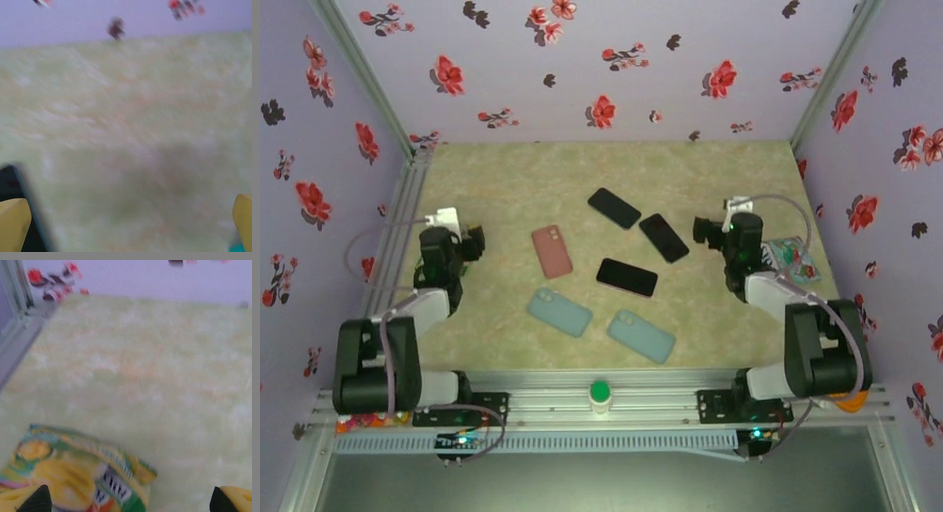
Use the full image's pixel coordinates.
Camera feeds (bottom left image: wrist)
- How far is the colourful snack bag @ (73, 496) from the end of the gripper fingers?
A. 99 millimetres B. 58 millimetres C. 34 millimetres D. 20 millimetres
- A
